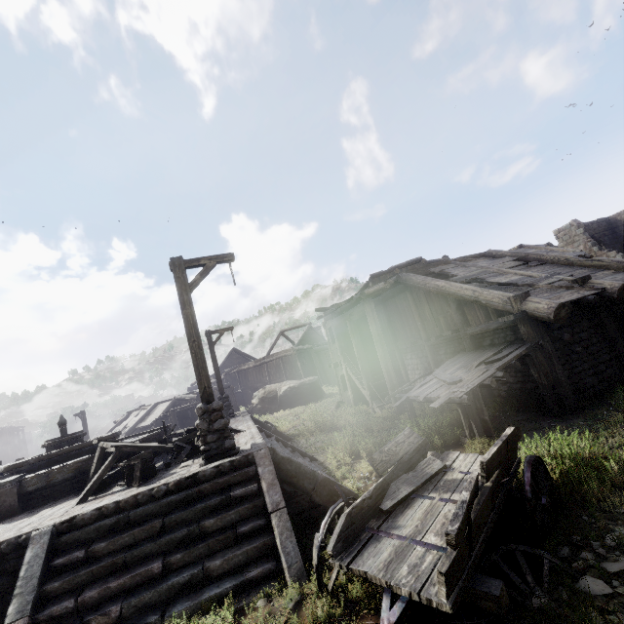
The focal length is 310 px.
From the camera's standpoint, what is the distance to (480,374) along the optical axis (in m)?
8.11

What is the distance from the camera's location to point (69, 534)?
511 cm

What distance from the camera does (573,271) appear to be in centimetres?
1093

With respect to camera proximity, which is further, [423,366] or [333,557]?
[423,366]

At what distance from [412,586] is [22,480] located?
919 cm

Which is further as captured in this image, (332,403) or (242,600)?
(332,403)

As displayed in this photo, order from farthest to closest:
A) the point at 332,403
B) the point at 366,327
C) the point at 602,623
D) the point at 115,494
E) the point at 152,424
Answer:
the point at 152,424, the point at 332,403, the point at 366,327, the point at 115,494, the point at 602,623

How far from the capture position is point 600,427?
6617 mm

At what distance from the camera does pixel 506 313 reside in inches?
372

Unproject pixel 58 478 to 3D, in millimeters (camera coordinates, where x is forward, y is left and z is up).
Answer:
(7797, 6323, -4154)

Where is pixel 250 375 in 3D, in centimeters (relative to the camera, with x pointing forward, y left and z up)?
(3912, 776, -801)

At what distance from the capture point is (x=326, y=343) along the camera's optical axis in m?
38.9

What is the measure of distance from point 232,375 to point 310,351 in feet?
40.0

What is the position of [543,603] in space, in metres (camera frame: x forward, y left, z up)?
(2.96, -2.19, -2.76)

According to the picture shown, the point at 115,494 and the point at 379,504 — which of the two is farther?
the point at 115,494

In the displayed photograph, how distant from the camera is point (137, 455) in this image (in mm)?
7059

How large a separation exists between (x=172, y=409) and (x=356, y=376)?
15544 mm

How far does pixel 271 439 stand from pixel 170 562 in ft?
15.4

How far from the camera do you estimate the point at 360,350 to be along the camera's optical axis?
15.0 meters

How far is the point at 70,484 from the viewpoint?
7988 millimetres

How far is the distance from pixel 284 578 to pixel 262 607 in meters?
0.47

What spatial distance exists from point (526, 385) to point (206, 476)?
899 cm

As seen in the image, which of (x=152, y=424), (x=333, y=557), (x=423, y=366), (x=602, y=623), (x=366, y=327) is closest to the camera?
(x=602, y=623)
